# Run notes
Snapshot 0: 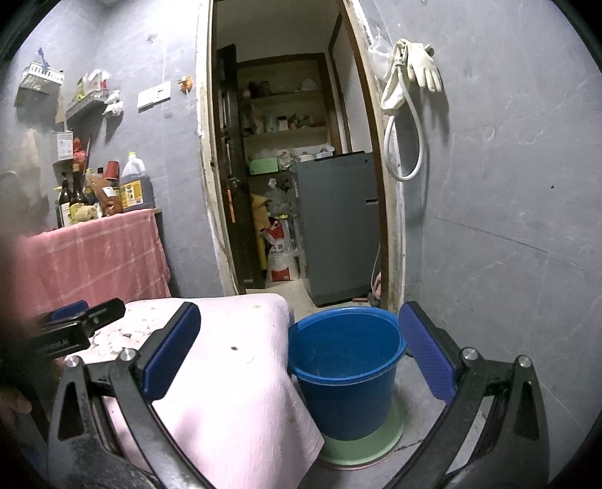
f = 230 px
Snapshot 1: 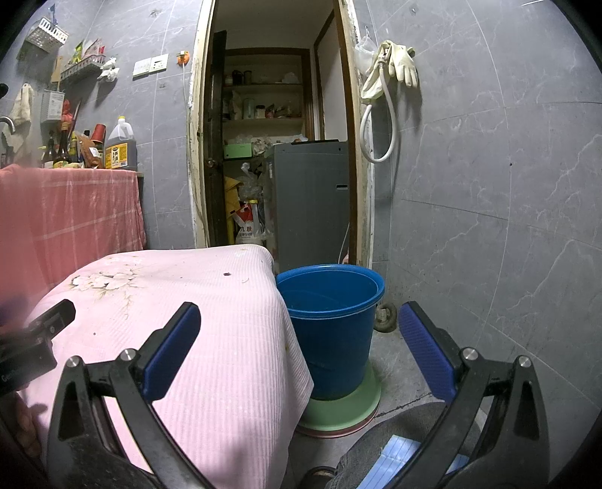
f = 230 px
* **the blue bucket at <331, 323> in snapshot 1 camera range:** 0.4 m.
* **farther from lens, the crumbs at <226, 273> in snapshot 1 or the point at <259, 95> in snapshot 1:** The point at <259, 95> in snapshot 1.
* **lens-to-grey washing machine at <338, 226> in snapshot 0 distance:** 1.2 m.
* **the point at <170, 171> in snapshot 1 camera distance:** 0.8 m.
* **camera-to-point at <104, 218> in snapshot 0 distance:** 0.5 m.
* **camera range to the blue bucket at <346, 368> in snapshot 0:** 0.6 m.
